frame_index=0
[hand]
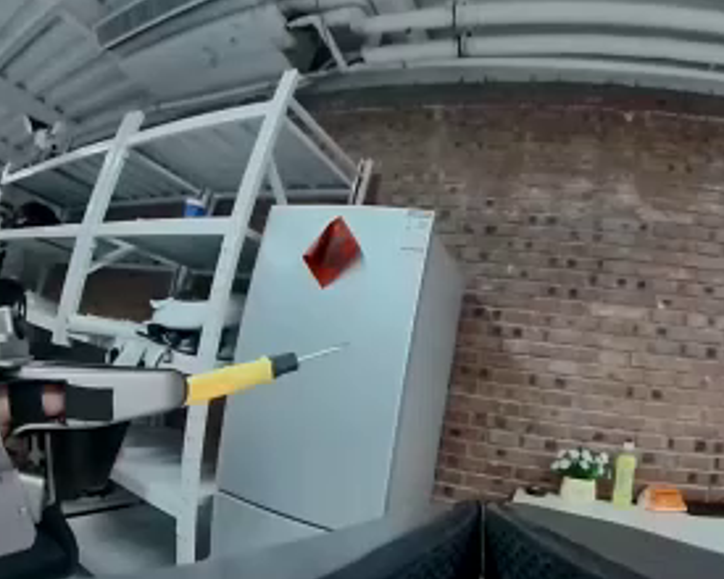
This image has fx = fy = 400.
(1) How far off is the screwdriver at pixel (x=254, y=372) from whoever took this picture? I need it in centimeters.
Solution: It's roughly 31 cm from the lens.
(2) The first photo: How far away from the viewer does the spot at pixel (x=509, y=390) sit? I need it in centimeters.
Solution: 137 cm or so.
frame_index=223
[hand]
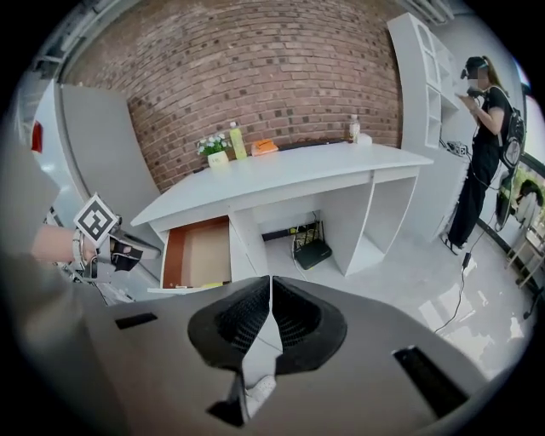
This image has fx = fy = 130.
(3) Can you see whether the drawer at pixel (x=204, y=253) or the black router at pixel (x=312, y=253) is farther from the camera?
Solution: The black router is further.
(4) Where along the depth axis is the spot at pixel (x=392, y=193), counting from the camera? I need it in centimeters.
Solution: That's 56 cm.
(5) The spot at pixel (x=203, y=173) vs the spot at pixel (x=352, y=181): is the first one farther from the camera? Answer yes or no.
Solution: Yes
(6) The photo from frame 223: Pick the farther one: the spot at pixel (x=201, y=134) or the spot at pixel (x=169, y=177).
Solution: The spot at pixel (x=169, y=177) is farther.
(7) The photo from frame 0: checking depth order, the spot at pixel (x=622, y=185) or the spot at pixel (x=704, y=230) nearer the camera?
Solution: The spot at pixel (x=704, y=230) sits closer.
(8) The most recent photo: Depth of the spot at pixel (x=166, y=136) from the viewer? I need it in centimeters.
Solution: Around 64 cm.
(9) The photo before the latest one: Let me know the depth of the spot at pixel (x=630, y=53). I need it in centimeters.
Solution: Somewhere near 122 cm.
